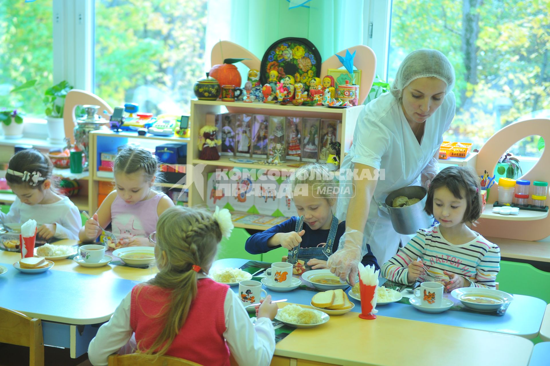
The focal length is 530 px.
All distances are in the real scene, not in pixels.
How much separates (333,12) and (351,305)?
1.80 metres

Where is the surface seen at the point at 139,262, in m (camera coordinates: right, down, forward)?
(-0.46, 0.27, 1.80)

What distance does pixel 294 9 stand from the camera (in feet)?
9.37

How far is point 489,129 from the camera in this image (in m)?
2.87

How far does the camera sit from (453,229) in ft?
5.98

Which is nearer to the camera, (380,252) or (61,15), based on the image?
(380,252)

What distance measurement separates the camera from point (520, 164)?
2840 millimetres

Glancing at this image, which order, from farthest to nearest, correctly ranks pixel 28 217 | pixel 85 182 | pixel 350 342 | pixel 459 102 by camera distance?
1. pixel 85 182
2. pixel 459 102
3. pixel 28 217
4. pixel 350 342

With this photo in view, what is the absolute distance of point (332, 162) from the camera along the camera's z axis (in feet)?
8.82

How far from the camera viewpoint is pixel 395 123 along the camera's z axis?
1.88 m

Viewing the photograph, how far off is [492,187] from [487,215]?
0.34 m

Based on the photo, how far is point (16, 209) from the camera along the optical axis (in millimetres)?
2373

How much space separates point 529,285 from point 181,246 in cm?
191

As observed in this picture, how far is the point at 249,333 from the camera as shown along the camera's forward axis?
47.4 inches

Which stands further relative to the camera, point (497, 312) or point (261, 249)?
point (261, 249)

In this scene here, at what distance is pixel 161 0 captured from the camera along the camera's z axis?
3.42 m

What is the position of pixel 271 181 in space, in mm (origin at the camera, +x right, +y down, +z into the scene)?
(-22, -10, 3037)

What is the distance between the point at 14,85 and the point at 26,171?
1908mm

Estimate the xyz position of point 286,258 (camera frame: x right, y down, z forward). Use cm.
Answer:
(4, 28, 196)

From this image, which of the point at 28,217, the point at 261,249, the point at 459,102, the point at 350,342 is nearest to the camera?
the point at 350,342

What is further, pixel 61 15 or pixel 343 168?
pixel 61 15

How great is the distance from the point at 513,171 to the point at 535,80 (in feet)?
1.63

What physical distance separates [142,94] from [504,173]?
2297 millimetres
